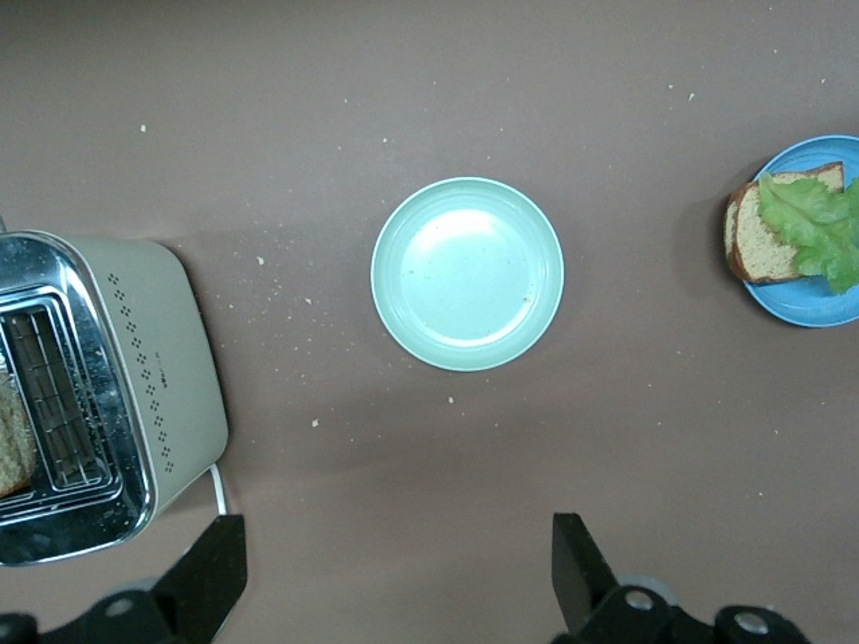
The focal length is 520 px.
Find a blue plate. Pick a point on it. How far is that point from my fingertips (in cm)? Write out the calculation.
Where the fingertips would meet: at (401, 524), depth ≈ 16.4 cm
Blue plate: at (466, 274), depth ≈ 55.6 cm
Ahead = object depth - fingertip depth = 55.6 - 16.4 = 39.2 cm
Right of the fingertips ≈ 4.5 cm
Down from the fingertips ≈ -11.9 cm
Straight-line distance = sqrt(ahead^2 + right^2 + down^2) = sqrt(39.2^2 + 4.5^2 + (-11.9)^2) = 41.2 cm
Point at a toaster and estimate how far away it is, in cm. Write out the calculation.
Position in the image: (109, 374)
Opposite edges: (113, 240), (113, 544)
Size in pixels = 544 - 240 = 304 px
Physical size ≈ 24.4 cm
Distance from the camera = focal length * physical size / size in pixels = 520 * 24.4 / 304 = 41.7 cm
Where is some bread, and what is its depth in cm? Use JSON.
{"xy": [759, 258], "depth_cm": 52.3}
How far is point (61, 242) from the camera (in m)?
0.376
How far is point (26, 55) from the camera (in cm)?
52.3
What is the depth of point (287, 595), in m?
0.600
